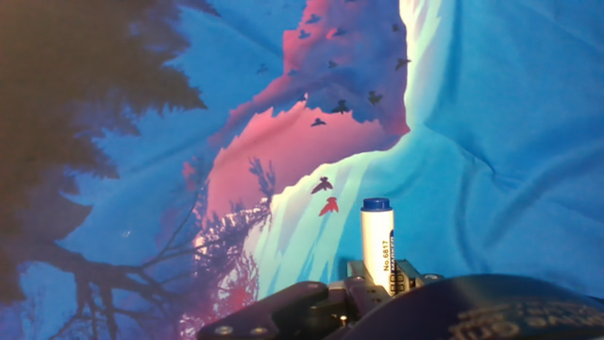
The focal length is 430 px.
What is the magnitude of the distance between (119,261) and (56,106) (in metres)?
0.13

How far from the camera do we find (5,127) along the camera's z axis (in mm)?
326

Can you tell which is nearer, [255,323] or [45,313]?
[255,323]

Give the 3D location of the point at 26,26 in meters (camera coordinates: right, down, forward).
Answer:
(-0.229, -0.118, 0.348)

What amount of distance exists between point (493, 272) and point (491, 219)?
48 millimetres

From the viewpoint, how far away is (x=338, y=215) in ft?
1.21

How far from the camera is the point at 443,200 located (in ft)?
1.29

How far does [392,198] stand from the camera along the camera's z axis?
1.259ft

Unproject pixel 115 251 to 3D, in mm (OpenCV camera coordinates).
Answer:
(-145, 60, 322)

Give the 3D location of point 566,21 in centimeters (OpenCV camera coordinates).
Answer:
(29.7, -17.3, 49.1)

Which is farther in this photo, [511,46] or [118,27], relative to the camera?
[511,46]

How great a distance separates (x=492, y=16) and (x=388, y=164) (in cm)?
21.8

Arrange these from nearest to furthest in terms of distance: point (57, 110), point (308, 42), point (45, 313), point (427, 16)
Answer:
point (45, 313)
point (57, 110)
point (308, 42)
point (427, 16)

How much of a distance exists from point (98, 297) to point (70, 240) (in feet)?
0.15

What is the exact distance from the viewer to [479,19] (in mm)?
460

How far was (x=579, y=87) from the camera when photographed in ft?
1.55

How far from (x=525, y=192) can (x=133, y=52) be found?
0.38m

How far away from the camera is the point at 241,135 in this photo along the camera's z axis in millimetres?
367

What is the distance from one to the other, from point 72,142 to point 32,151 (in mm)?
28

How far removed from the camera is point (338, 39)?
41.4 cm

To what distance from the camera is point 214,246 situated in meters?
0.34

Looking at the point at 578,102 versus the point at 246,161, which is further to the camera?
the point at 578,102

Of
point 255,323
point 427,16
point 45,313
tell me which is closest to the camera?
point 255,323
